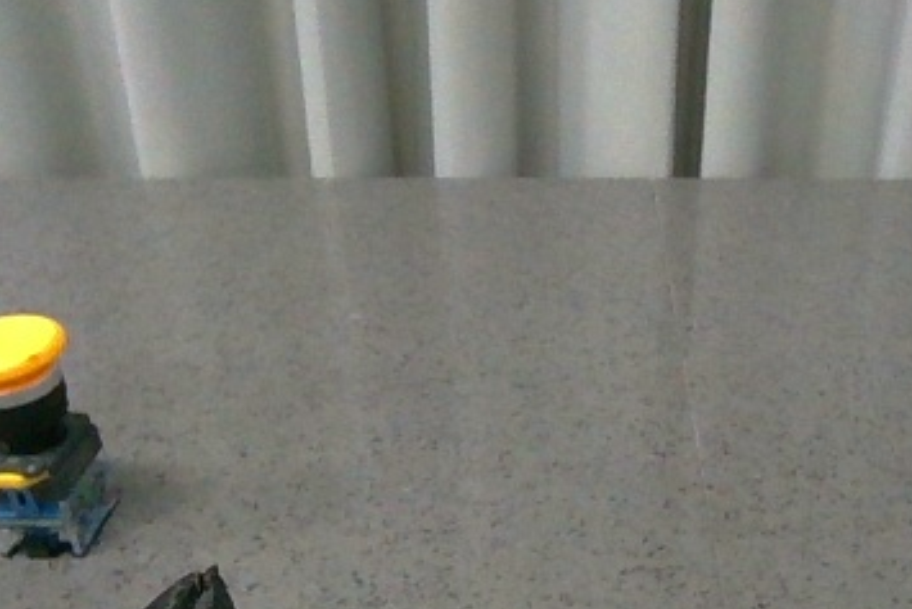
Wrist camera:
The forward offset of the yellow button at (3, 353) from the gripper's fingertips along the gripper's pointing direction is 0.199 metres.
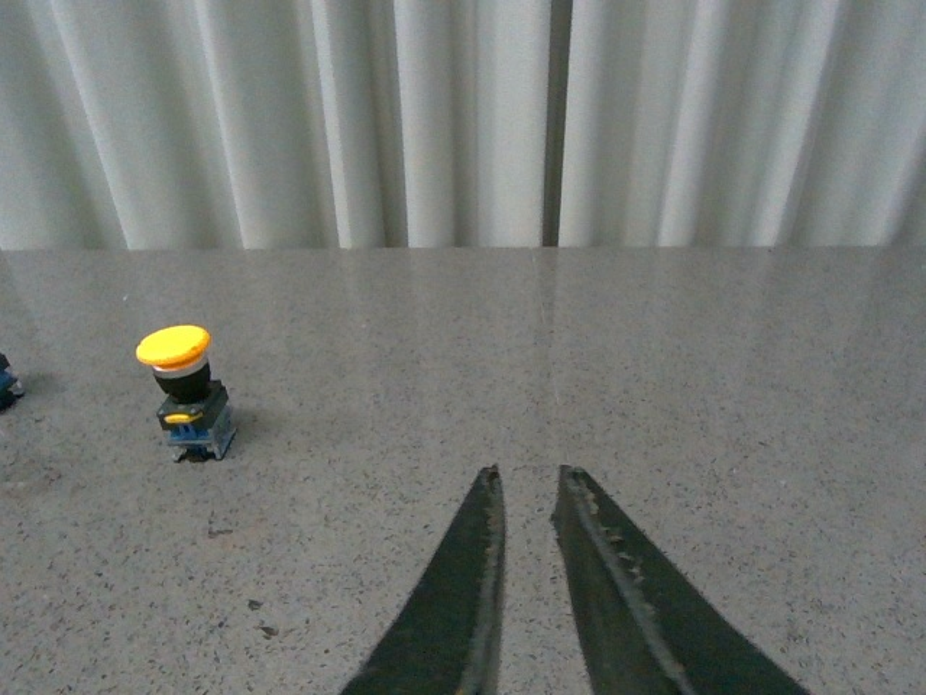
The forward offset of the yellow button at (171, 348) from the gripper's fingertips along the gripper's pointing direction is 0.198 metres.
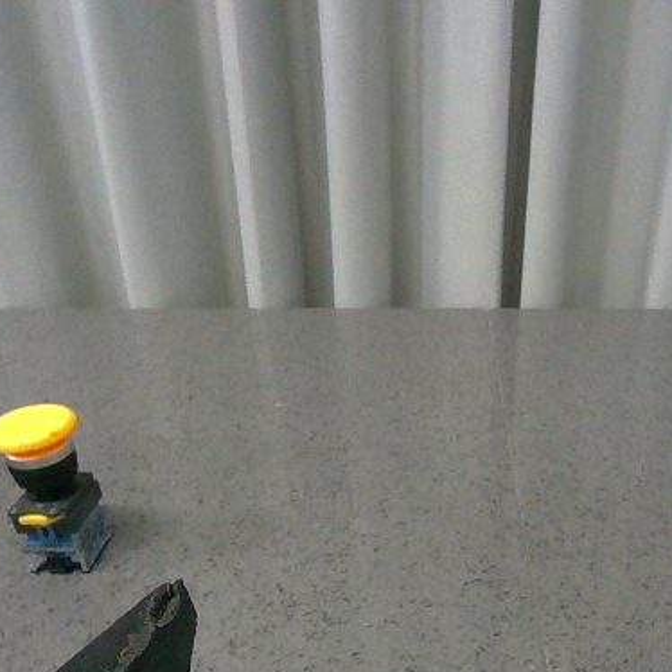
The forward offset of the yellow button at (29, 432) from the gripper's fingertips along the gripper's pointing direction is 0.198 metres.
